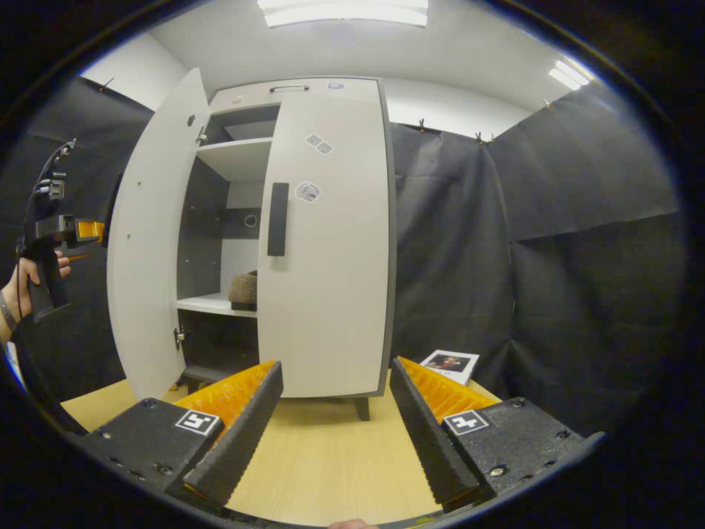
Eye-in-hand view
d_depth(the booklet @ (x=450, y=364), the whole shoe cabinet @ (x=303, y=243))	21.3 cm
estimated depth of the spot at pixel (x=228, y=306)	46.5 cm
distance the spot at pixel (x=429, y=294) to the spot at pixel (x=407, y=169)	69.0 cm
the spot at pixel (x=400, y=443) distance to camera	35.1 cm
